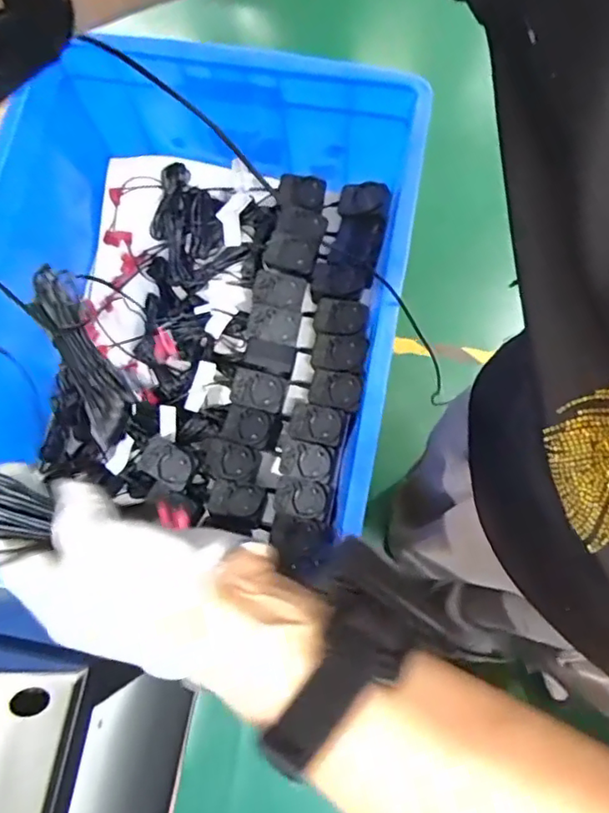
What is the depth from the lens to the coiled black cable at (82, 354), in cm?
31.4
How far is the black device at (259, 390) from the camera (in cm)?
63.1
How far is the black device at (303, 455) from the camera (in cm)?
62.4
